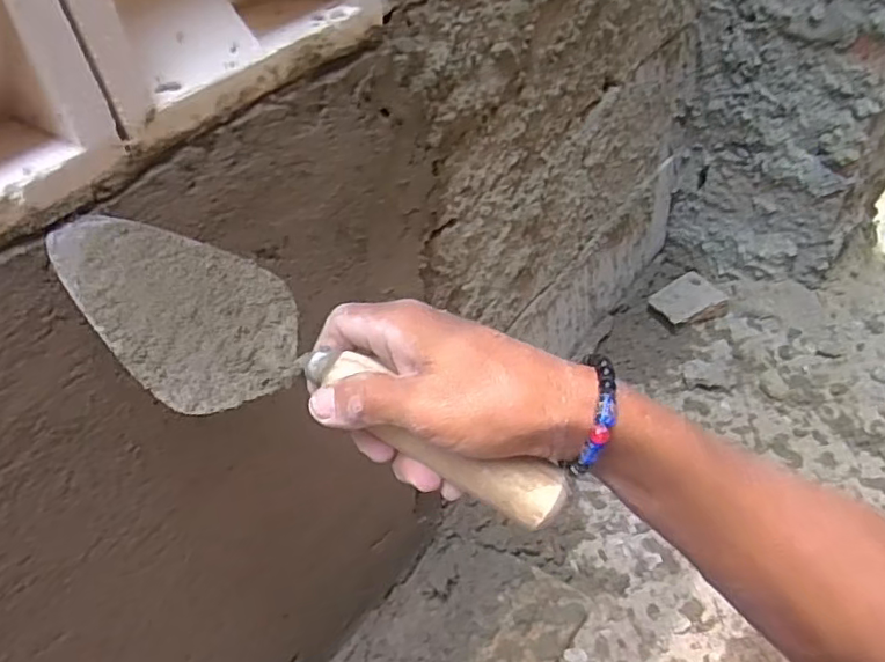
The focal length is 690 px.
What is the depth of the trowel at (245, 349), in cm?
34.1
